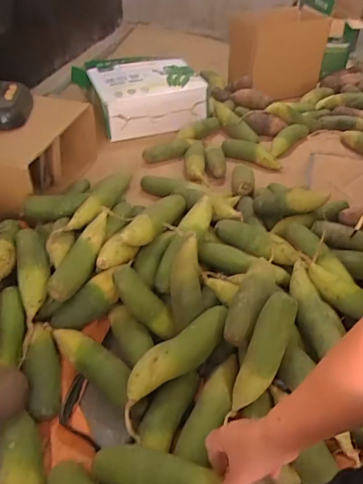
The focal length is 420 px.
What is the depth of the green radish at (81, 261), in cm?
78.6
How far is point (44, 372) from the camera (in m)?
0.657
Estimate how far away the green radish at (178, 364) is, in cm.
65.7
